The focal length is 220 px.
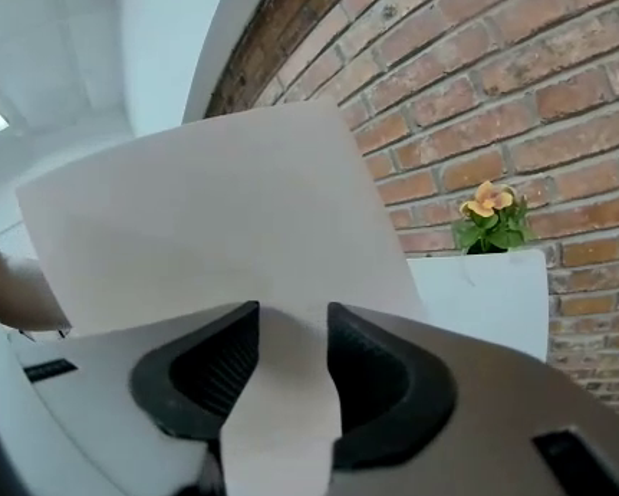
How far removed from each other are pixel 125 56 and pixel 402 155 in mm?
2130

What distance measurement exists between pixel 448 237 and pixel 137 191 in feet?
1.53

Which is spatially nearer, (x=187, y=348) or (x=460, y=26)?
(x=187, y=348)

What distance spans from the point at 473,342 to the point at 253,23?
0.71 m

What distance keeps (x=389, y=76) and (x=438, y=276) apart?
0.36 meters

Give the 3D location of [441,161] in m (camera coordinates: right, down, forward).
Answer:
(0.228, -0.136, 0.320)

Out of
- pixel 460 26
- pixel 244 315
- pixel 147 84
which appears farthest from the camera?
pixel 147 84

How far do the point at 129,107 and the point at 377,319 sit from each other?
270.0 centimetres

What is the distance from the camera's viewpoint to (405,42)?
0.764 ft

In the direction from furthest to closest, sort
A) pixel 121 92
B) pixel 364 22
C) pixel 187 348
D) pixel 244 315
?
1. pixel 121 92
2. pixel 364 22
3. pixel 244 315
4. pixel 187 348

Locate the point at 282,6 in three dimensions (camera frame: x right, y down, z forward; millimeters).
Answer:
(-53, -528, 296)

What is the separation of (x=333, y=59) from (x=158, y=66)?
0.82 meters

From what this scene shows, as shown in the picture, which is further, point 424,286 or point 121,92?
point 121,92

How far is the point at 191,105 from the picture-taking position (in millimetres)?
594

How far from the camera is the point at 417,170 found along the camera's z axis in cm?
35.8

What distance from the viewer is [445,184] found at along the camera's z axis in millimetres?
337

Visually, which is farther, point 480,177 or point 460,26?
point 480,177

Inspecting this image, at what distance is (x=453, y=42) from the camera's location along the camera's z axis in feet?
0.63

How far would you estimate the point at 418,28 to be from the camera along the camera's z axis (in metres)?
0.21

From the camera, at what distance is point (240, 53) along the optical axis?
1.504 ft

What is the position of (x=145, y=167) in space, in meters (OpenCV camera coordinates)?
(-0.096, -0.043, 0.101)

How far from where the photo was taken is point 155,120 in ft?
3.12

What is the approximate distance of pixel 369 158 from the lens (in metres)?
0.41
